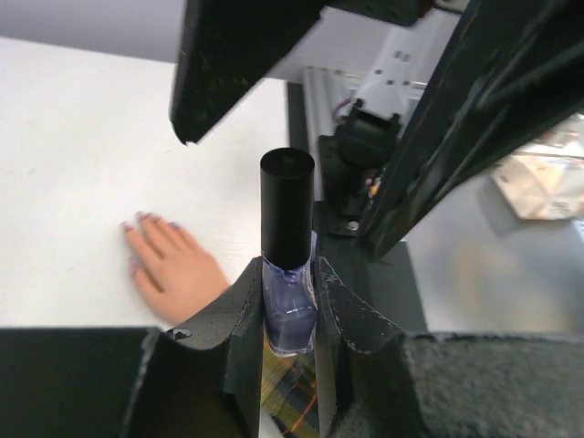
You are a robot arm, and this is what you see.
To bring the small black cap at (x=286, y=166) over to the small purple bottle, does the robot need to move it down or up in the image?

down

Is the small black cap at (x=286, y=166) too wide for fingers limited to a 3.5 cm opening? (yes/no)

no

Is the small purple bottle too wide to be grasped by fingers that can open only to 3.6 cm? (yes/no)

no

